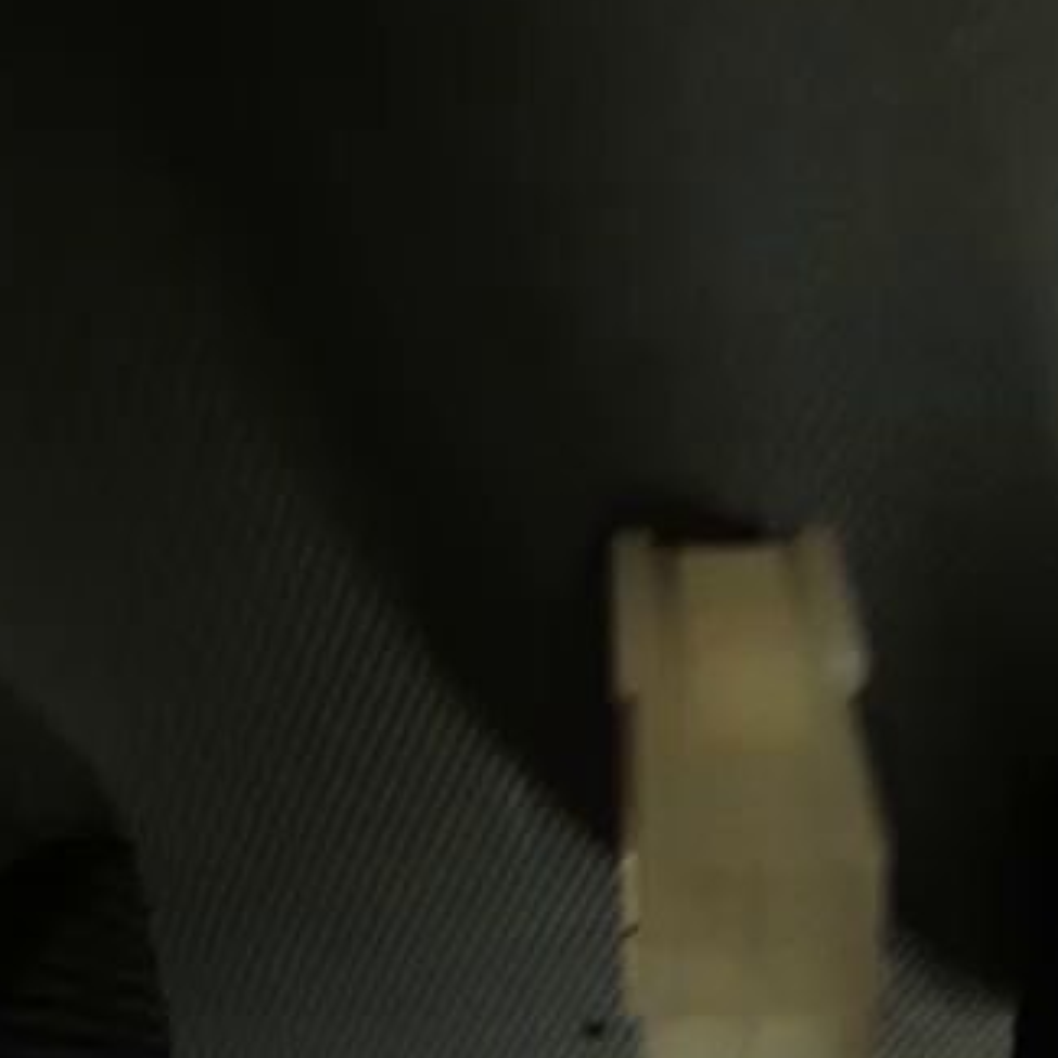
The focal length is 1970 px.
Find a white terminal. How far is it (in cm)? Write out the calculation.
Location: (756, 854)
Opposite edges: (624, 870), (887, 861)
Size in pixels = √((887 - 624)² + (870 - 861)²) = 263 px
Physical size ≈ 1.3 cm
Distance from the camera = focal length · physical size / size in pixels = 1970 · 1.3 / 263 = 9.7 cm
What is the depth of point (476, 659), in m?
0.112
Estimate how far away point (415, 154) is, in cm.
9.6
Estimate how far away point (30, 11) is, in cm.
9.2
